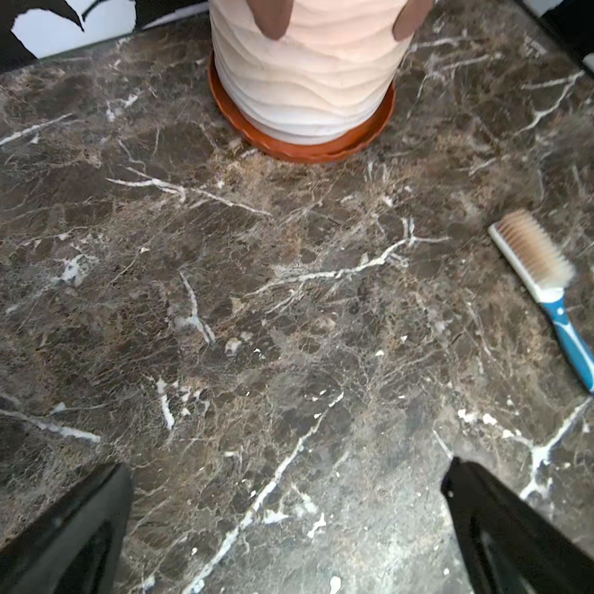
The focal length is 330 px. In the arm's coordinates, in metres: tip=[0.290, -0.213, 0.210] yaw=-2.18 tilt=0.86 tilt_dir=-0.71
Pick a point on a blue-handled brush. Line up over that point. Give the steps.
Blue-handled brush: at (541, 267)
Spot straight below the gripper: (260, 447)
Offset right in the image ≈ 0.273 m
Offset up in the image ≈ 0.151 m
Image right, in the arm's axes = (cos(yaw), sin(yaw)) = (cos(-2.18), sin(-2.18)) = (-0.572, -0.820)
Image up, in the arm's axes = (-sin(yaw), cos(yaw)) = (0.820, -0.572)
Move = offset right · image right + offset up · image up = 0.273 · (-0.572, -0.820) + 0.151 · (0.820, -0.572) = (-0.032, -0.310) m
Target = tip + move = (0.290, -0.213) + (-0.032, -0.310) = (0.258, -0.523) m
Length of the move = √((-0.032)² + (-0.310)²) = 0.312 m
Lined up before moving (within 0.02 m)? 0.312 ≥ 0.02, so no
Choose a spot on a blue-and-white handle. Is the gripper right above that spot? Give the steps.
Blue-and-white handle: at (581, 357)
Spot straight below the gripper: (260, 447)
Offset right in the image ≈ 0.309 m
Offset up in the image ≈ 0.072 m
Image right, in the arm's axes = (cos(yaw), sin(yaw)) = (cos(-2.18), sin(-2.18)) = (-0.572, -0.820)
Image up, in the arm's axes = (-sin(yaw), cos(yaw)) = (0.820, -0.572)
Move = offset right · image right + offset up · image up = 0.309 · (-0.572, -0.820) + 0.072 · (0.820, -0.572) = (-0.118, -0.295) m
Target = tip + move = (0.290, -0.213) + (-0.118, -0.295) = (0.172, -0.508) m
Length of the move = √((-0.118)² + (-0.295)²) = 0.318 m
Lined up (within 0.02 m)? 0.318 ≥ 0.02, so no
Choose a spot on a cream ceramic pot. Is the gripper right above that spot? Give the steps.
Cream ceramic pot: at (307, 83)
Spot straight below the gripper: (260, 447)
Offset right in the image ≈ 0.029 m
Offset up in the image ≈ 0.276 m
Image right, in the arm's axes = (cos(yaw), sin(yaw)) = (cos(-2.18), sin(-2.18)) = (-0.572, -0.820)
Image up, in the arm's axes = (-sin(yaw), cos(yaw)) = (0.820, -0.572)
Move = offset right · image right + offset up · image up = 0.029 · (-0.572, -0.820) + 0.276 · (0.820, -0.572) = (0.210, -0.182) m
Target = tip + move = (0.290, -0.213) + (0.210, -0.182) = (0.500, -0.395) m
Length of the move = √(0.210² + (-0.182)²) = 0.278 m
Lined up (within 0.02 m)? 0.278 ≥ 0.02, so no
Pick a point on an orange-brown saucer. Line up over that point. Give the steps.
Orange-brown saucer: at (357, 139)
Spot straight below the gripper: (260, 447)
Offset right in the image ≈ 0.098 m
Offset up in the image ≈ 0.291 m
Image right, in the arm's axes = (cos(yaw), sin(yaw)) = (cos(-2.18), sin(-2.18)) = (-0.572, -0.820)
Image up, in the arm's axes = (-sin(yaw), cos(yaw)) = (0.820, -0.572)
Move = offset right · image right + offset up · image up = 0.098 · (-0.572, -0.820) + 0.291 · (0.820, -0.572) = (0.183, -0.247) m
Target = tip + move = (0.290, -0.213) + (0.183, -0.247) = (0.473, -0.460) m
Length of the move = √(0.183² + (-0.247)²) = 0.307 m
Lined up before moving (within 0.02 m)? 0.307 ≥ 0.02, so no
